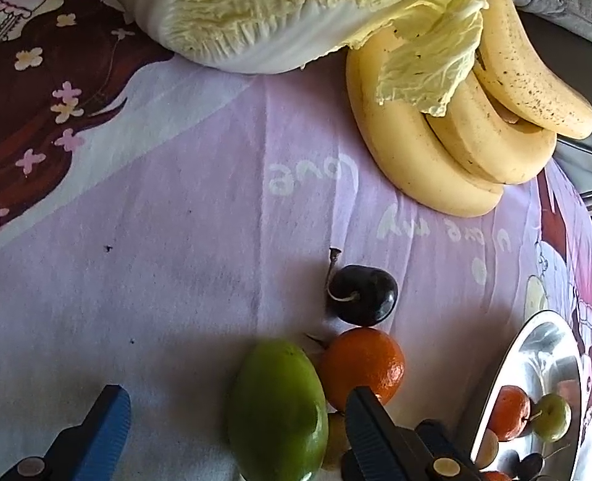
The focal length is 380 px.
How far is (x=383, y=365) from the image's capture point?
14.2cm

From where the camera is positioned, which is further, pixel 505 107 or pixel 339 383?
pixel 505 107

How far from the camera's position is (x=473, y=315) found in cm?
22.0

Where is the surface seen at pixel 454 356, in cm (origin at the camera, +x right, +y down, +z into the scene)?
(9.6, 6.5, 20.3)

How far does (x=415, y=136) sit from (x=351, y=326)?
100 mm

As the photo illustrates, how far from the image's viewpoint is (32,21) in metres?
0.12

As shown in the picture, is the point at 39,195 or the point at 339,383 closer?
the point at 39,195

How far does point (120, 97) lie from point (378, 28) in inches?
4.11

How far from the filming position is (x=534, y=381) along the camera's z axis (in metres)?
0.26

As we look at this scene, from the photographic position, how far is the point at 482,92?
0.17 m

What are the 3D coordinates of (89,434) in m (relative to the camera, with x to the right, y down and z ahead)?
(-0.049, 0.046, 0.072)

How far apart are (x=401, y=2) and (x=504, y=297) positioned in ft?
0.71

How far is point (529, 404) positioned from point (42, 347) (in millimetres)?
273

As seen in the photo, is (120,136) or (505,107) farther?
(505,107)

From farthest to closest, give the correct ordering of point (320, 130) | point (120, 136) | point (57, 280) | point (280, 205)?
point (320, 130) > point (280, 205) > point (120, 136) > point (57, 280)

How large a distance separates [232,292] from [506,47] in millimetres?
168

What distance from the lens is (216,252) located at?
0.14 m

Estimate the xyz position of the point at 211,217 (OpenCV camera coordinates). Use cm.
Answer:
(-3.2, -0.9, 14.4)

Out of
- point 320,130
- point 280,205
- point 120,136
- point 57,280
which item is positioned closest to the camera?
point 57,280

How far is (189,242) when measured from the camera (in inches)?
5.39

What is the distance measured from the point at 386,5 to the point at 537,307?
277 millimetres

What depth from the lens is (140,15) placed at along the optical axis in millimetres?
126

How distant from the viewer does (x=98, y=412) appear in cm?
8.1
